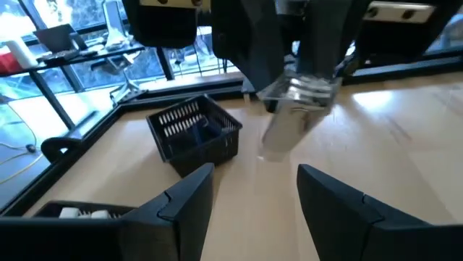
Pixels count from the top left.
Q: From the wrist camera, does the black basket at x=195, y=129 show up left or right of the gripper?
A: Left
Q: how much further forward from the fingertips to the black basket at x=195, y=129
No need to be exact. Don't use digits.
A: Twenty-seven centimetres
